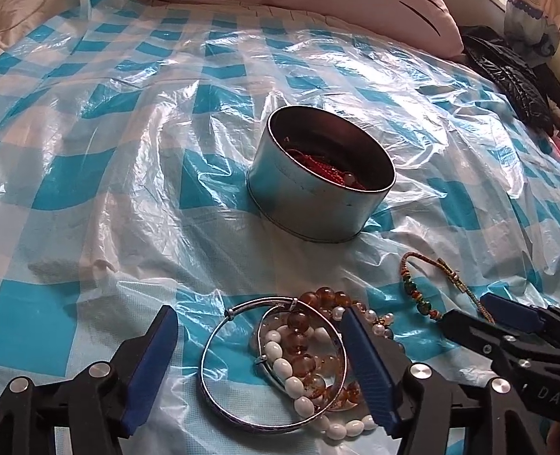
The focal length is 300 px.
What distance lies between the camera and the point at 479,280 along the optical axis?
0.718ft

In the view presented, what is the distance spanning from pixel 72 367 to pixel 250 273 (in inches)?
4.20

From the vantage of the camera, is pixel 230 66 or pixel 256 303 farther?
pixel 230 66

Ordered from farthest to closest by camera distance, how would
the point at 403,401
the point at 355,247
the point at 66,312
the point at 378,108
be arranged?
1. the point at 378,108
2. the point at 355,247
3. the point at 66,312
4. the point at 403,401

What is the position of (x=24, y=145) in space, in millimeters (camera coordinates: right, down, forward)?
(-201, -68, 167)

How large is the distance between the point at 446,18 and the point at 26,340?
1.170 metres

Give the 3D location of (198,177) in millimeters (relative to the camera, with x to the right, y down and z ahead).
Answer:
(-55, -34, 197)

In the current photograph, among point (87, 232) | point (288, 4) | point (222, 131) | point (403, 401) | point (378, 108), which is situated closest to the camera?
point (403, 401)

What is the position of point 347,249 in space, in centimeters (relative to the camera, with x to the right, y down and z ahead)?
(4.6, 1.5, 20.2)

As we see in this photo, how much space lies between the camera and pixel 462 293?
20.0 cm

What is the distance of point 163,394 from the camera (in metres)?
0.092

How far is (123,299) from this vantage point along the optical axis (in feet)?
0.405

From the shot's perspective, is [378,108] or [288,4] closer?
[378,108]

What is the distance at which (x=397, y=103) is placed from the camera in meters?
0.394

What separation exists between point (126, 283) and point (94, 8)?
646mm

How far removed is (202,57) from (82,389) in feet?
1.495

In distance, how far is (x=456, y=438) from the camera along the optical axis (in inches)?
4.17

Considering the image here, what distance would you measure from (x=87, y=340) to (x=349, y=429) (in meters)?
0.127

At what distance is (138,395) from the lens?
0.068 metres

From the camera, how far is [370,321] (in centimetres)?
15.2

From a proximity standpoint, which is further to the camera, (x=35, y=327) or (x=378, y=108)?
(x=378, y=108)

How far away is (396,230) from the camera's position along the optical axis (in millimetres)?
231

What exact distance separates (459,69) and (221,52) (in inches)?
29.55
